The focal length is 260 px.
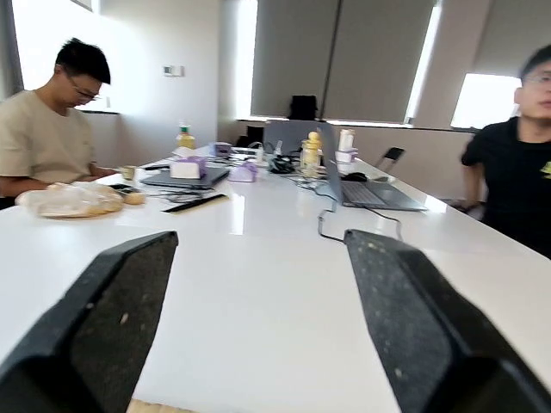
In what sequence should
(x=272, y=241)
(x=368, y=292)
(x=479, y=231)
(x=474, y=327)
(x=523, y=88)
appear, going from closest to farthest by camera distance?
(x=474, y=327)
(x=368, y=292)
(x=272, y=241)
(x=479, y=231)
(x=523, y=88)

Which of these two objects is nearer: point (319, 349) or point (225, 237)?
point (319, 349)

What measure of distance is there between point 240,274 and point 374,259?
334 mm

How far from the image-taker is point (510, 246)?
0.548 m

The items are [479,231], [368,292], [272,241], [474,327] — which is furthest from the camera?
[479,231]

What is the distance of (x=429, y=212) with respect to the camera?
0.765 m

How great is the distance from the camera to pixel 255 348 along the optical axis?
26.7 cm

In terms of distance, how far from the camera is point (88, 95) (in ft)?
3.242

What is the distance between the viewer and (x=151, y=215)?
0.603 m

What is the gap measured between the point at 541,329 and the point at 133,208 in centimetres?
75.7

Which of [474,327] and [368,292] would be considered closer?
[474,327]

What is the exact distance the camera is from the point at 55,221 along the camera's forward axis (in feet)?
1.777

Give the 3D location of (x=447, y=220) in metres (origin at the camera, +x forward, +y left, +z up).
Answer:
(0.702, -0.479, 0.004)

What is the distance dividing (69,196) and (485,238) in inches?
36.34

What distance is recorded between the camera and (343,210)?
0.716 metres

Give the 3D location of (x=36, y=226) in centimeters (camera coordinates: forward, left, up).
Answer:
(51.4, 45.6, -0.9)

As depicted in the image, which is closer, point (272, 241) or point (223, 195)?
point (272, 241)

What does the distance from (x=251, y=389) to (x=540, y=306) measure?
16.25 inches

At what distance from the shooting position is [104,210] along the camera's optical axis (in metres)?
0.584

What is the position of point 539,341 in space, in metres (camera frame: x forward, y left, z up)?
(0.294, -0.312, -0.137)

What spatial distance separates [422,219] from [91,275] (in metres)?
0.769

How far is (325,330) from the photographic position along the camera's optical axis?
29.6 cm

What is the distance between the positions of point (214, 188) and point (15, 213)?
0.493 meters
